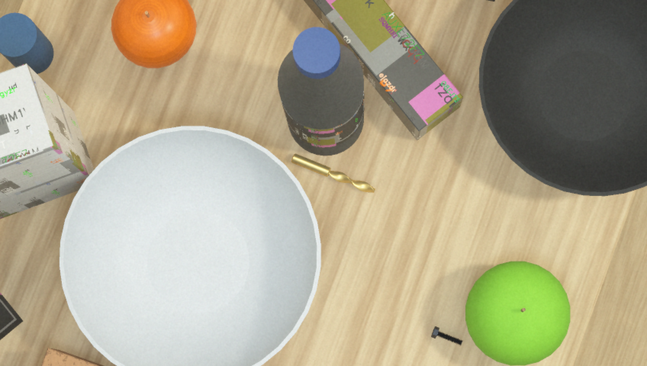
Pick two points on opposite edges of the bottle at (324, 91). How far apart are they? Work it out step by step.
Physical size ≈ 5.8 cm
Edge pixels: (278, 91), (363, 91)
Apparent size = 363 - 278 = 85 px
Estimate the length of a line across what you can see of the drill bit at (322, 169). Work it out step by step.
Physical size ≈ 6.9 cm
Edge pixels: (292, 157), (374, 190)
Apparent size = sqrt((374 - 292)^2 + (190 - 157)^2) = 88 px
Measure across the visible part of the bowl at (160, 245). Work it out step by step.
Physical size ≈ 19.2 cm
Edge pixels: (60, 245), (320, 245)
Apparent size = 320 - 60 = 260 px
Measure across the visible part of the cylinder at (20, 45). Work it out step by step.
Physical size ≈ 3.3 cm
Edge pixels: (7, 59), (38, 28)
Apparent size = sqrt((38 - 7)^2 + (59 - 28)^2) = 44 px
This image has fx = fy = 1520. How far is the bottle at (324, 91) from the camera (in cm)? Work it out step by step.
Distance = focal length * physical size / apparent size = 1520 * 5.8 / 85 = 103.7 cm
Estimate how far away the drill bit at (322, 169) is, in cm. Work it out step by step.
Distance = focal length * physical size / apparent size = 1520 * 6.9 / 88 = 119.2 cm
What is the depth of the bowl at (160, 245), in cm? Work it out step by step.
Distance = focal length * physical size / apparent size = 1520 * 19.2 / 260 = 112.2 cm
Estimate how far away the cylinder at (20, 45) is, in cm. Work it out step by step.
Distance = focal length * physical size / apparent size = 1520 * 3.3 / 44 = 114.0 cm
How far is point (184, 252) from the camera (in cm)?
117.4
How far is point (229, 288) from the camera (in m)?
1.17
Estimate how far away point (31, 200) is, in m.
1.16
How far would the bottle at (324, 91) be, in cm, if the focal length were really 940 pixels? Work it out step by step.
Distance = focal length * physical size / apparent size = 940 * 5.8 / 85 = 64.1 cm
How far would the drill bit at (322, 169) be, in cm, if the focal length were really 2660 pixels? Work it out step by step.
Distance = focal length * physical size / apparent size = 2660 * 6.9 / 88 = 208.6 cm
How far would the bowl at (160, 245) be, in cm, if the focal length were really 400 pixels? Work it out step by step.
Distance = focal length * physical size / apparent size = 400 * 19.2 / 260 = 29.5 cm
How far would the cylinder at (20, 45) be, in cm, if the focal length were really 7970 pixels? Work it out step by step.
Distance = focal length * physical size / apparent size = 7970 * 3.3 / 44 = 597.8 cm
